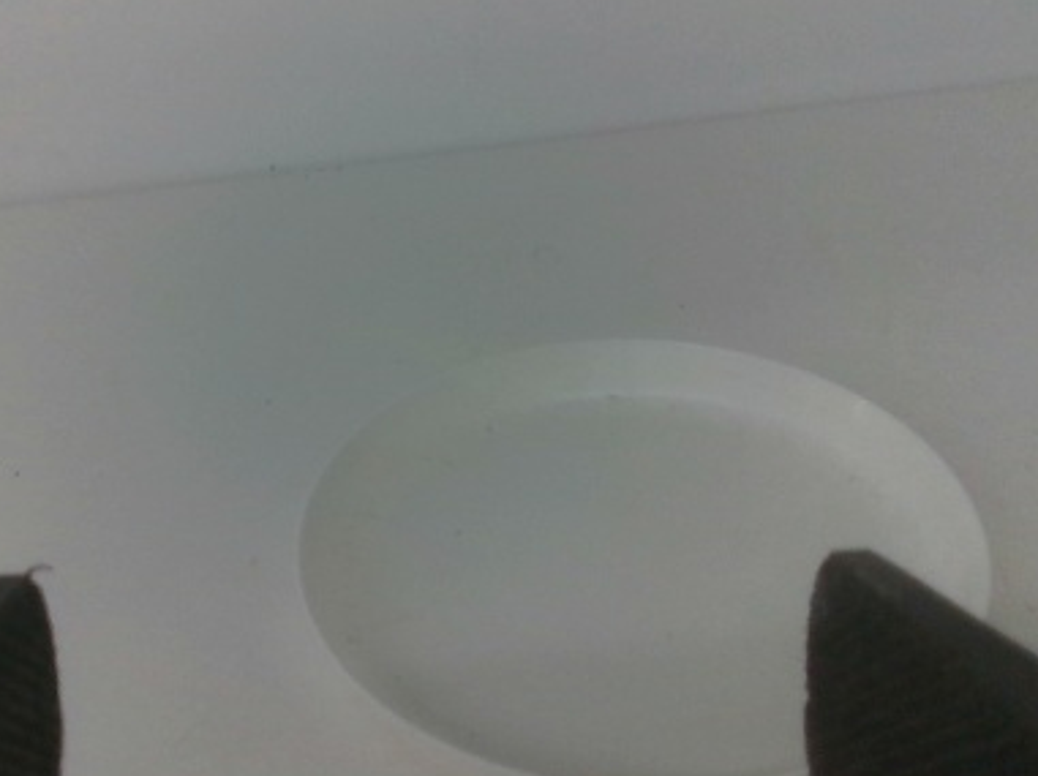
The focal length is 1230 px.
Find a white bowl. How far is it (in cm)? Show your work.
Location: (638, 559)
Edges: (301, 564), (990, 564)
Span in pixels = 990 - 301 = 689 px
Real span ~ 17.9 cm
Distance from the camera = focal length * real span / span in pixels = 1230 * 17.9 / 689 = 32.0 cm
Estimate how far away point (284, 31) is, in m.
0.582
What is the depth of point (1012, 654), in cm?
9.4
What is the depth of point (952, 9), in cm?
60.2
